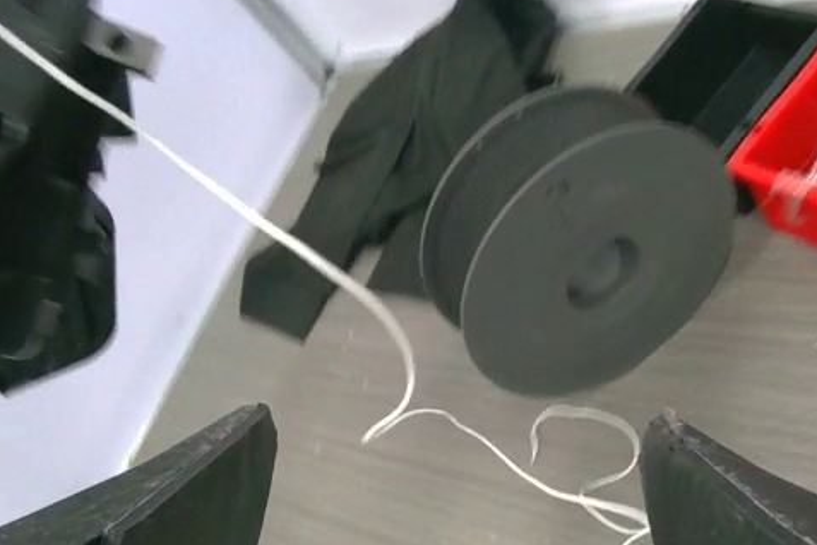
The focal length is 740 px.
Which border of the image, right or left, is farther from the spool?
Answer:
Left.
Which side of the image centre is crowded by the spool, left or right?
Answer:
Right.
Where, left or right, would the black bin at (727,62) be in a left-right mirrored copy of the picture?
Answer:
Left.
